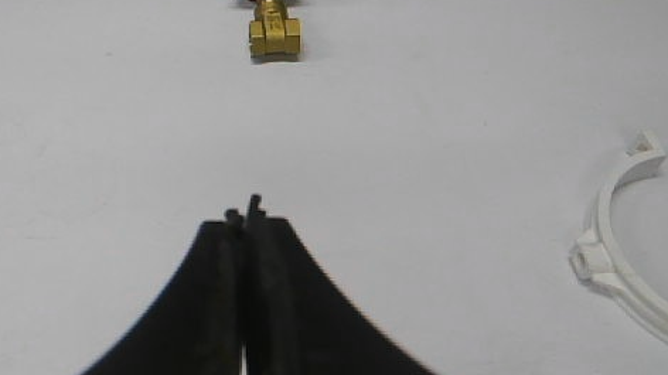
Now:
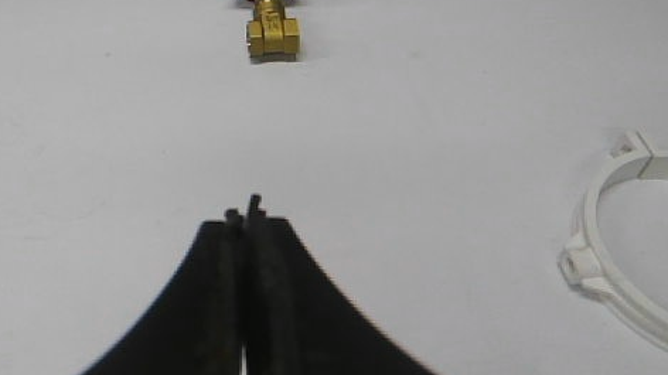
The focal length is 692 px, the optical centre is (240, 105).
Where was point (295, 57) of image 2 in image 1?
[296, 57]
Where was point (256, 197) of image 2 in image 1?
[257, 197]
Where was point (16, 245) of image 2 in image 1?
[17, 244]
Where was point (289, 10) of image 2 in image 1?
[291, 10]
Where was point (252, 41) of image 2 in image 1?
[254, 41]
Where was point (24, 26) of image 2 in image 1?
[26, 25]
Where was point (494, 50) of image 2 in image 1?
[496, 50]
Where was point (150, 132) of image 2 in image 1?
[152, 131]
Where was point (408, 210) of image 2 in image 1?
[410, 210]
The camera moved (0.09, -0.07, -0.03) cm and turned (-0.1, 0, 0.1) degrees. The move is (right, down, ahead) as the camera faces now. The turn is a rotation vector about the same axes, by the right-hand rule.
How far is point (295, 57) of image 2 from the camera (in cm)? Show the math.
Same point in image 1: (296, 57)
Lens distortion: small
With the camera's turn undone = (296, 57) rotated by (0.1, 0, -0.1) degrees = (296, 56)
Parallax in x = 296 - 295 = 1 px, too small to triangulate
Depth ≈ 48.0 cm
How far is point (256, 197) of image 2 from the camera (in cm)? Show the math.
Same point in image 1: (257, 197)
Lens distortion: small
With the camera's turn undone = (257, 197) rotated by (0.1, 0, -0.1) degrees = (257, 196)
Parallax in x = 257 - 256 = 1 px, too small to triangulate
Depth ≈ 38.8 cm
